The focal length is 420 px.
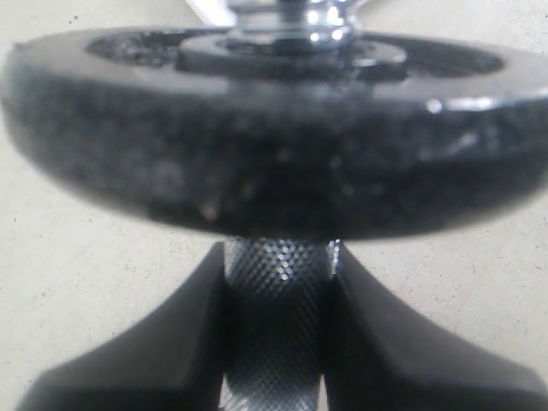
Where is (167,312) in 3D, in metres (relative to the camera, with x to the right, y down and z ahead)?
(-0.021, 0.025, 0.085)

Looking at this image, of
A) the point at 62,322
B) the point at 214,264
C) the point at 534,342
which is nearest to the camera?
the point at 214,264

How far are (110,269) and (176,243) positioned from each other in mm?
41

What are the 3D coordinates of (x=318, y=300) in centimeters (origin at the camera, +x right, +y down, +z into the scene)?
(1.1, 2.7, 9.9)

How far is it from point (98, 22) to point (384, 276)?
0.894 ft

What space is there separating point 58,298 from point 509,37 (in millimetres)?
329

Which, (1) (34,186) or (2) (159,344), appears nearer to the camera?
(2) (159,344)

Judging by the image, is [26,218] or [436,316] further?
[26,218]

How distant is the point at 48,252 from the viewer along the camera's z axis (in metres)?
0.257

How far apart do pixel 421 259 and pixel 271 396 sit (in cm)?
15.9

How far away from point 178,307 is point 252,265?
0.020m

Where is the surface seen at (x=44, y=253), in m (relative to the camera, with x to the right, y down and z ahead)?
(-0.138, 0.041, 0.257)

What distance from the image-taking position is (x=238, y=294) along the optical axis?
0.330 ft

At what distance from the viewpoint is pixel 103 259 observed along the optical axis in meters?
0.252

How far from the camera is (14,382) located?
9.18 inches

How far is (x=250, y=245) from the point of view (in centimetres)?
9.7

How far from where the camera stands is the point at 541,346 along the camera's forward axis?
0.218 m

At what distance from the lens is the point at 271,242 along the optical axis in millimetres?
95

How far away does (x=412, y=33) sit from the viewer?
0.293 m

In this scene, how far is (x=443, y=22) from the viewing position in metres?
0.294

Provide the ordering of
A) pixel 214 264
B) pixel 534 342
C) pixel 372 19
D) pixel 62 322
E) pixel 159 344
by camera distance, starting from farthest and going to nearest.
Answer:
pixel 372 19 → pixel 62 322 → pixel 534 342 → pixel 214 264 → pixel 159 344

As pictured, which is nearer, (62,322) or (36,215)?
(62,322)
